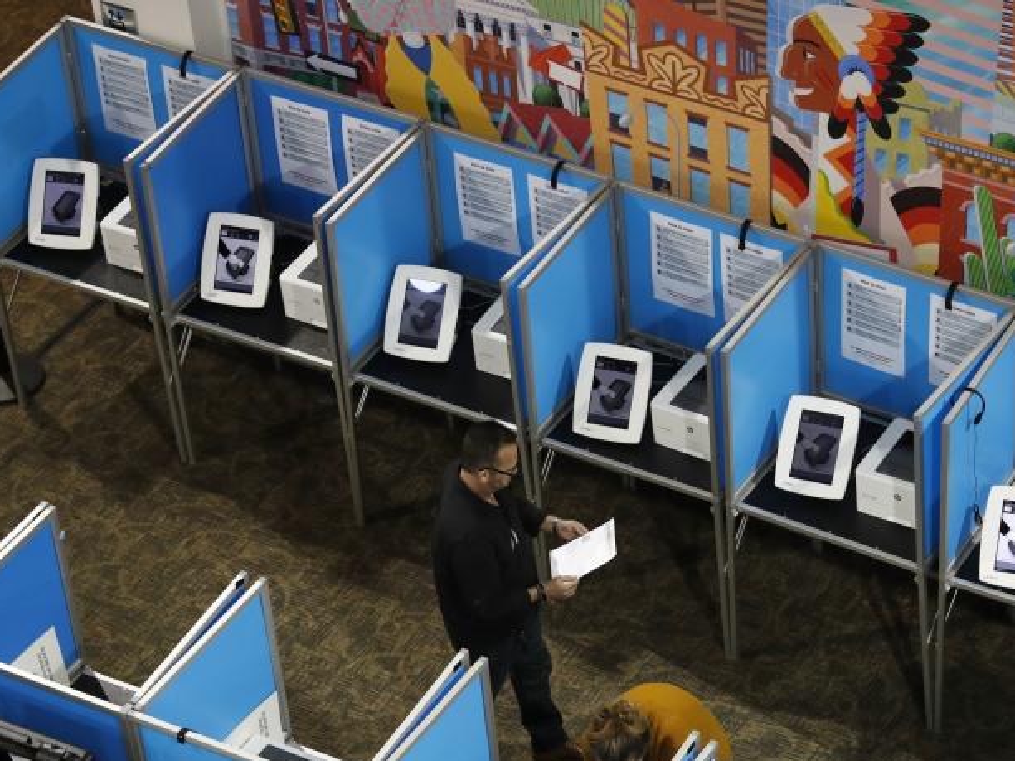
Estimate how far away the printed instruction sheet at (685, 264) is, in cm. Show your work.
Edge pixels: (650, 213), (711, 316)
Actual size ≈ 40.2 cm
Size in the image = √((711 - 650)² + (316 - 213)²) = 120 px
Focal length ≈ 2450 px
Distance = focal length · actual size / size in the image = 2450 · 40.2 / 120 = 820.8 cm
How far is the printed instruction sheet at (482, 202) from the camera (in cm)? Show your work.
Edge pixels: (454, 153), (518, 253)
Actual size ≈ 41.3 cm
Size in the image = √((518 - 454)² + (253 - 153)²) = 119 px
Distance = focal length · actual size / size in the image = 2450 · 41.3 / 119 = 850.3 cm
